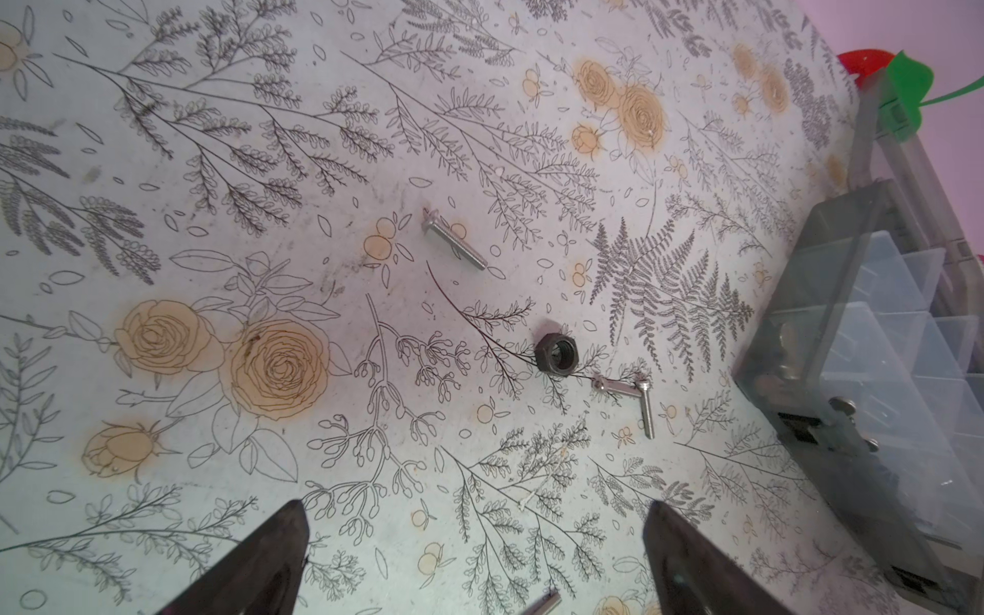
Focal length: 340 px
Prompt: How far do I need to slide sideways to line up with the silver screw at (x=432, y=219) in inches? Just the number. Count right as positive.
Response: -0.9

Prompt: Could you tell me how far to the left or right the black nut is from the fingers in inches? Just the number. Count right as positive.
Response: 1.6

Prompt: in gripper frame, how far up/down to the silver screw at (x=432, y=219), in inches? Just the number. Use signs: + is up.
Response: 2.1

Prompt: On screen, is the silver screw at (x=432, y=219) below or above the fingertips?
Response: above

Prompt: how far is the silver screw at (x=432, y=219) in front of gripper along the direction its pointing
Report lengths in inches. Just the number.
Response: 4.2

